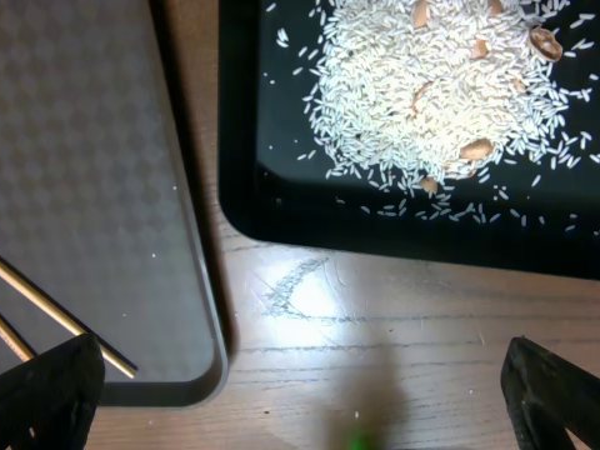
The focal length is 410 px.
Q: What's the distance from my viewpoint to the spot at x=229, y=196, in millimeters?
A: 224 millimeters
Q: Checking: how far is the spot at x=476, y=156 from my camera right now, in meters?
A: 0.224 meters
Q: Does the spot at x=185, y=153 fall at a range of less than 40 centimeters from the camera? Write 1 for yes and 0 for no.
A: 1
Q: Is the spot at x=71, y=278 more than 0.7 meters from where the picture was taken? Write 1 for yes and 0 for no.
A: 0
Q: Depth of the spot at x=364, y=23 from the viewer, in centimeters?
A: 21.1 centimeters
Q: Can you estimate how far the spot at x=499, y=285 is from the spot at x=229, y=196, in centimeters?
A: 17.4 centimeters
